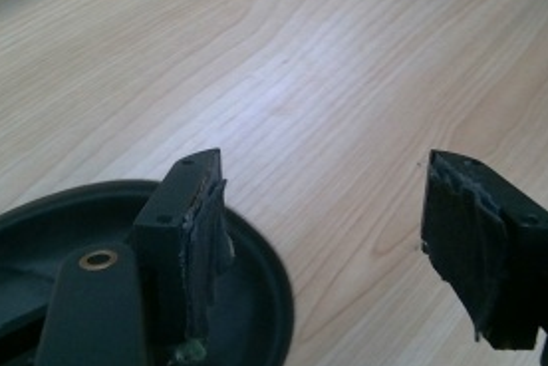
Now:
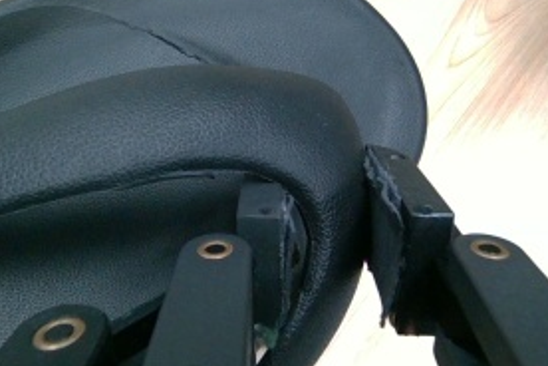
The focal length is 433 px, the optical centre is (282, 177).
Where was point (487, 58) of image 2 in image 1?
out of view
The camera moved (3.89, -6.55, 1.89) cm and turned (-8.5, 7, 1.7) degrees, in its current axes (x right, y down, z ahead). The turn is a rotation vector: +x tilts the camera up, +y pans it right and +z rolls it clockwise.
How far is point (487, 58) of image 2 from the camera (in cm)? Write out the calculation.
In image 1: out of view, so can't triangulate
Depth ≈ 25.4 cm
